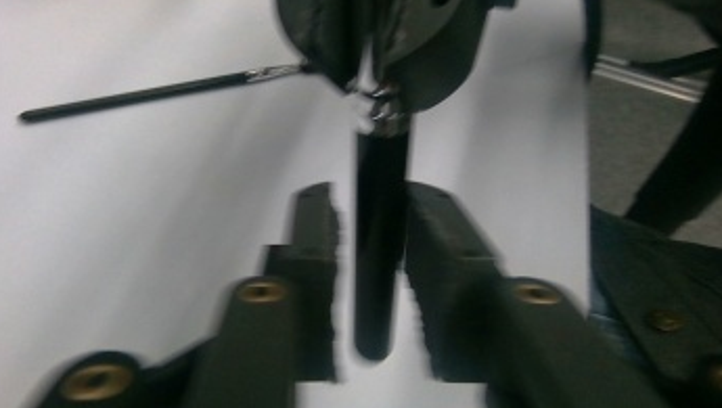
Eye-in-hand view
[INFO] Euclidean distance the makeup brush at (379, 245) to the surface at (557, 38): 26 cm
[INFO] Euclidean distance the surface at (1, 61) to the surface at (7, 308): 14 cm
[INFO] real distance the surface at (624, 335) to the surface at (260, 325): 29 cm
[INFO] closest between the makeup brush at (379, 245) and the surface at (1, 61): the makeup brush at (379, 245)
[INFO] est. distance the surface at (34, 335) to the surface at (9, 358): 1 cm
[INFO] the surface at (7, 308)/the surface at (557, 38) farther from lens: the surface at (557, 38)
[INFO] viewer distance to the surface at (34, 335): 17 cm
